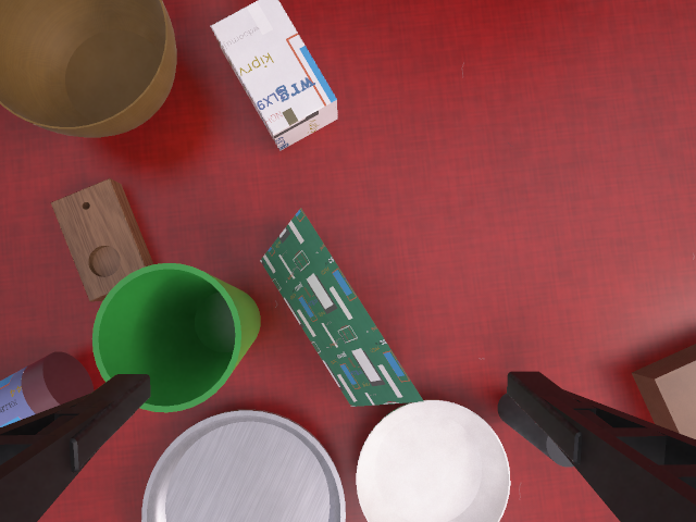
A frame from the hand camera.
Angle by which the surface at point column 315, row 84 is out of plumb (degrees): 90
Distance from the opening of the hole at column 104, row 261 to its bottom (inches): 0.2
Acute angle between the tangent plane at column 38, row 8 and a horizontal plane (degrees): 69
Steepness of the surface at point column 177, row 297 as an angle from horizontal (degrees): 84
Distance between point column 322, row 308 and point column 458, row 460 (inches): 6.0
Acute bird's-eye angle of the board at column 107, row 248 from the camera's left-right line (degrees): 67
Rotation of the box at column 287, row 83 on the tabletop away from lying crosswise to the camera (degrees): 60
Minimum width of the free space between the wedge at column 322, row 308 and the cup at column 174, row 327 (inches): 0.8
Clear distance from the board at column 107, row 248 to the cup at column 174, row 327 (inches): 1.3
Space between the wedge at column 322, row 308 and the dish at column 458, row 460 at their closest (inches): 0.5
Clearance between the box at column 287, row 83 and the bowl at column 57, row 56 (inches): 1.0
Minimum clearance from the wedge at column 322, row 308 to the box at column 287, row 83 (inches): 2.5
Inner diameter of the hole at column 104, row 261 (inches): 0.9
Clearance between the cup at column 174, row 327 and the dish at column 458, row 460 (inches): 4.0
